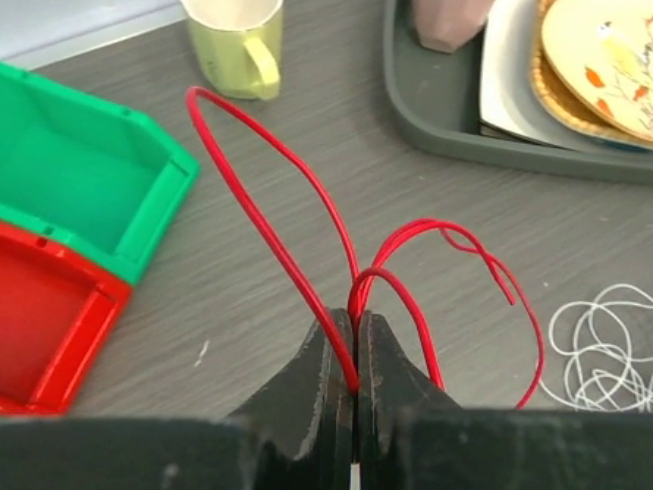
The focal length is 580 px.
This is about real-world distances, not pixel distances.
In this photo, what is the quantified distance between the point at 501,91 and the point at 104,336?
0.412 metres

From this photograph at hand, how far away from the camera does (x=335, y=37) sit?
23.84 inches

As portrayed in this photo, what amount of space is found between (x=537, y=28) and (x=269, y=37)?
0.246 meters

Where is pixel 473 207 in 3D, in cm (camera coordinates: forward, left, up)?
(54.0, -14.0, 3.5)

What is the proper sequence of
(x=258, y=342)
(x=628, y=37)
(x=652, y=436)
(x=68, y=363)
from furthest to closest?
(x=628, y=37)
(x=258, y=342)
(x=68, y=363)
(x=652, y=436)

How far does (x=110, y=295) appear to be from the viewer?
45.4cm

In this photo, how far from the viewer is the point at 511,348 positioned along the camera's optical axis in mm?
492

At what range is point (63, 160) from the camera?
53.6 centimetres

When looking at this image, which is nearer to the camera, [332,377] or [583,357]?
[332,377]

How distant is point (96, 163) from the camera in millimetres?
536

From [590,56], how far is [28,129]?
519 millimetres

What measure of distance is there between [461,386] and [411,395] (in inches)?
16.40

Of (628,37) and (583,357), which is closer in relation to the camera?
(583,357)

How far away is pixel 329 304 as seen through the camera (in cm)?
50.1

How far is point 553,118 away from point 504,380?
0.827 ft

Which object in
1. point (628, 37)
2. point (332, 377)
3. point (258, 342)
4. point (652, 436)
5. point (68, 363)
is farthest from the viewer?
point (628, 37)

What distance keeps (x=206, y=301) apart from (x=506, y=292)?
26.3cm

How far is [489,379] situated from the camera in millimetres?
482

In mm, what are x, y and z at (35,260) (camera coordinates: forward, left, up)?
(470, 229, -12)

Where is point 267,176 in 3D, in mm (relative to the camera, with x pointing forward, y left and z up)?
(543, 54, 63)

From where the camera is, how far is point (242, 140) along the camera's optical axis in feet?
1.824

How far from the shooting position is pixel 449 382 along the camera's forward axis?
480 mm

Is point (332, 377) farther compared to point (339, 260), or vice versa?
point (339, 260)
